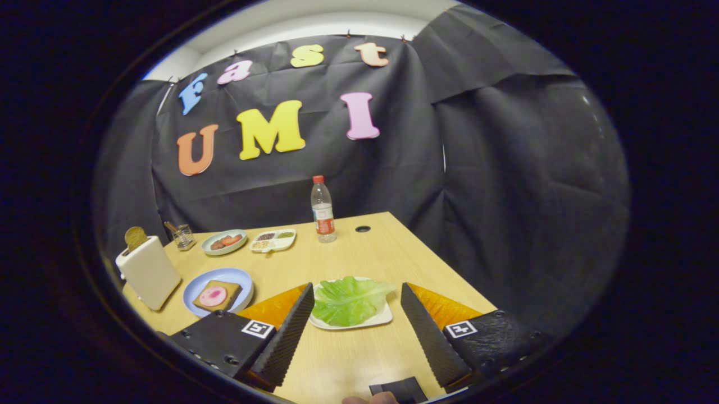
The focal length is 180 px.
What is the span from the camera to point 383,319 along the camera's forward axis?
0.220m

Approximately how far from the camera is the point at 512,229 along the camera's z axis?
55.8 cm

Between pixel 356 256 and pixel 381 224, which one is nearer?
pixel 356 256

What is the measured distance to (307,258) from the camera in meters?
0.460

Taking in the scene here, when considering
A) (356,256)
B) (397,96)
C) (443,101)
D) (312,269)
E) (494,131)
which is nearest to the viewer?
(312,269)

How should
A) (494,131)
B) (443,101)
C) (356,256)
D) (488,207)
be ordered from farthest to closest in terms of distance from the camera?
(443,101) > (488,207) > (494,131) > (356,256)

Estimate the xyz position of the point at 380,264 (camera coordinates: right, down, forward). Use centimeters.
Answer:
(3.7, 16.1, 40.4)

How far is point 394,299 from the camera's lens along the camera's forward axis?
10.72 inches

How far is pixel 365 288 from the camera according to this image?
0.302 m

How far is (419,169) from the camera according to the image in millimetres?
964

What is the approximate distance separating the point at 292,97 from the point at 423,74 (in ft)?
2.617

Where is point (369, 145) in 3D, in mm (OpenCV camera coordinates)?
(23, -360, 900)

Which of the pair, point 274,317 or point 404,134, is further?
point 404,134

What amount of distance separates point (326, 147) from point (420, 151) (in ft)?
1.667

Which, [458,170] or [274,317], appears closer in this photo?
[274,317]

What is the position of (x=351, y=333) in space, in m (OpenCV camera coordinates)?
(-0.020, 0.217, 0.198)

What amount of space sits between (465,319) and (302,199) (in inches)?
35.26

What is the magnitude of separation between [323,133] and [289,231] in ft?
1.858

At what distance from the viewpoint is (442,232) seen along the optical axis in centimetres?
106.8

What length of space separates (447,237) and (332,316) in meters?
0.971

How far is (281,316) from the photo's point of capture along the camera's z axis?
8.2cm

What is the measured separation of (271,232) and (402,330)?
64.3 cm

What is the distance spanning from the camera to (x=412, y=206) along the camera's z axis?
1.018 meters
